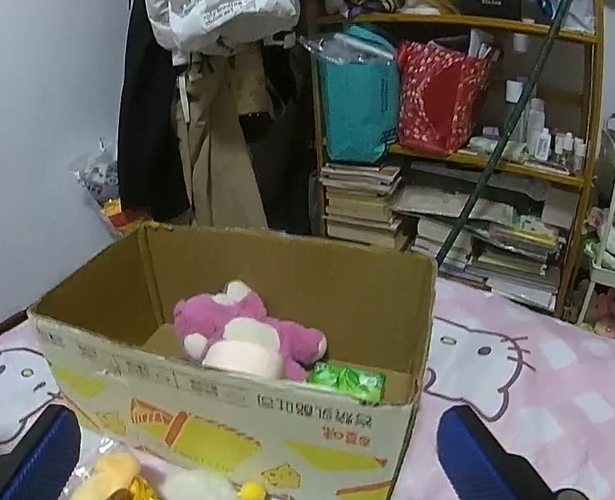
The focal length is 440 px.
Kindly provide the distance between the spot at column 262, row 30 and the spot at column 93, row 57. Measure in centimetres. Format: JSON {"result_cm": 60}
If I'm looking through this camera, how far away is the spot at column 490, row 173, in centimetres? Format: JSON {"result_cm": 84}
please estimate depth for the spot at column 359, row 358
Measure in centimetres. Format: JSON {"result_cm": 35}
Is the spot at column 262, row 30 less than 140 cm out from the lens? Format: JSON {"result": true}
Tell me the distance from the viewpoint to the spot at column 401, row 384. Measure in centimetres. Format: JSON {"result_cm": 32}
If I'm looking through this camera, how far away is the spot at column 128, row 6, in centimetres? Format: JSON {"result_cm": 111}
